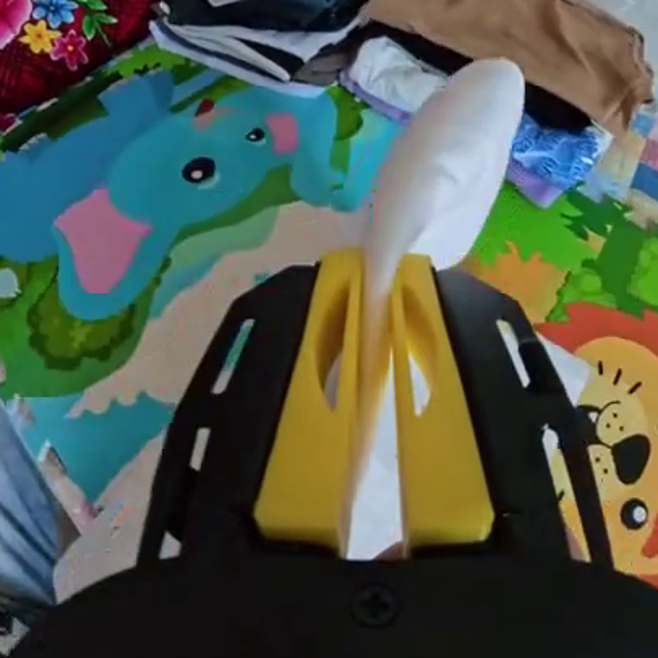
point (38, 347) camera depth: 0.550 m.
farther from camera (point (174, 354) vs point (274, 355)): Point (174, 354).
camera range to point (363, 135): 0.681 m.
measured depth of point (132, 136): 0.704 m.
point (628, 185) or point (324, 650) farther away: Point (628, 185).
